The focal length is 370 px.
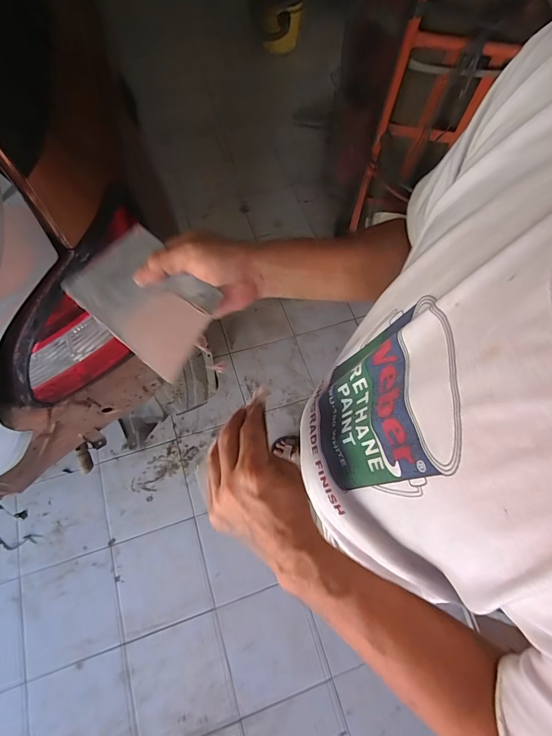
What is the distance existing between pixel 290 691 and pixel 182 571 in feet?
1.601

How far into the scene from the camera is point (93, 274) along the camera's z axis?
1.208 ft

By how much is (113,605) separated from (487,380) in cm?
141.5

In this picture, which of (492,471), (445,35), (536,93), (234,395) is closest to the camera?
(492,471)

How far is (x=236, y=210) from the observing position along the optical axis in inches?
73.17

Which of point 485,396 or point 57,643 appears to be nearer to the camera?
point 485,396

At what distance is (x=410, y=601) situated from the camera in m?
0.324

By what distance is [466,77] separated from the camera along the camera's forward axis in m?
1.077

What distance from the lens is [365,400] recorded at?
1.107 feet

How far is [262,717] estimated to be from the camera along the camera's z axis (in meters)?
1.109

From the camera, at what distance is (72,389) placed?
682 mm

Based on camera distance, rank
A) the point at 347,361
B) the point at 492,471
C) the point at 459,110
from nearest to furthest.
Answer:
the point at 492,471 → the point at 347,361 → the point at 459,110

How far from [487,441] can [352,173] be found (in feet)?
6.793

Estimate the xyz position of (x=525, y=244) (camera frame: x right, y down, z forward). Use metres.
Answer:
(0.141, -0.070, 0.208)

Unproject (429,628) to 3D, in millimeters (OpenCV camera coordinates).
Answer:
(127, 216, 306)

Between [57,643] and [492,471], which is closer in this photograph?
[492,471]

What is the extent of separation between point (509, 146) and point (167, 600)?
1435 millimetres

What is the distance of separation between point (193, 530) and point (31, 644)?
57.9 cm

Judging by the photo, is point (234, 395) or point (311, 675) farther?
point (234, 395)

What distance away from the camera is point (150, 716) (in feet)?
3.597

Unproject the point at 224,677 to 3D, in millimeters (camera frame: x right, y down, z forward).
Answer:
(-160, 963, 1150)

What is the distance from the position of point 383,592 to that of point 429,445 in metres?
0.159

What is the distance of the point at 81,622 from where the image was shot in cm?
118.2
